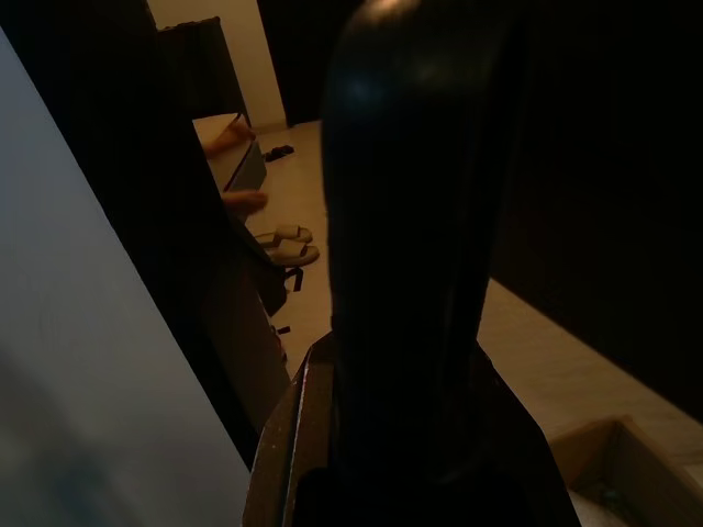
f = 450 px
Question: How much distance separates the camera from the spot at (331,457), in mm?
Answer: It's about 65 mm away.

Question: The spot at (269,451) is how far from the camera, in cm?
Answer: Roughly 6.7 cm.

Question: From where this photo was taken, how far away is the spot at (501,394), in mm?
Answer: Somewhere near 74 mm.

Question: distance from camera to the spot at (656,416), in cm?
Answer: Somewhere near 85.8 cm.

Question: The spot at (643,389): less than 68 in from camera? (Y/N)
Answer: Y.

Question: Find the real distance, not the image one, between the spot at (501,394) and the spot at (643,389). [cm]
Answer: That's roughly 105.3 cm.

